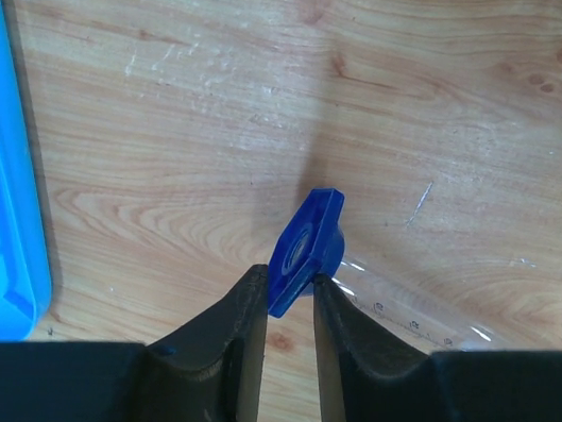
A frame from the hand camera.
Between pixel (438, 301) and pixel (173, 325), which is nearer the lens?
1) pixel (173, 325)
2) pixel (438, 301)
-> 2
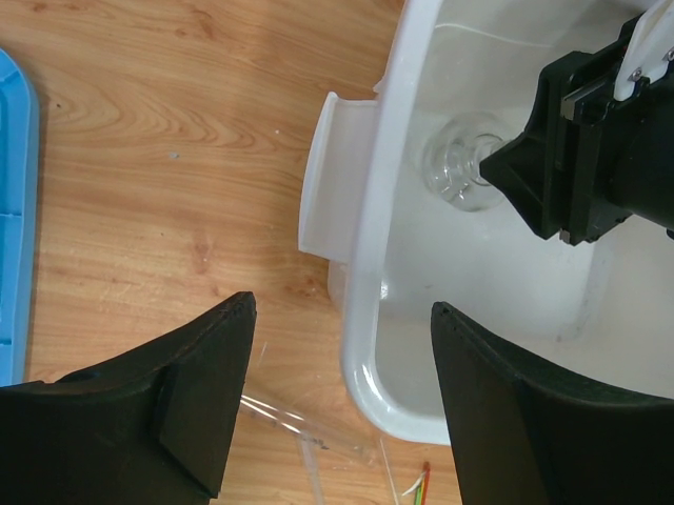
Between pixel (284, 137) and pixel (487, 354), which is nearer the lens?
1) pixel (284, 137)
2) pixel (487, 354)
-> 2
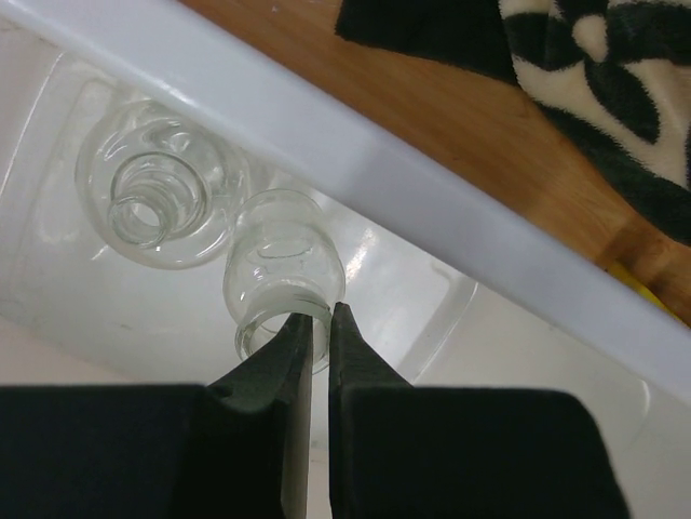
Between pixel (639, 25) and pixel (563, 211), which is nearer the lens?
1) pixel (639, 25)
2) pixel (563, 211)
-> 1
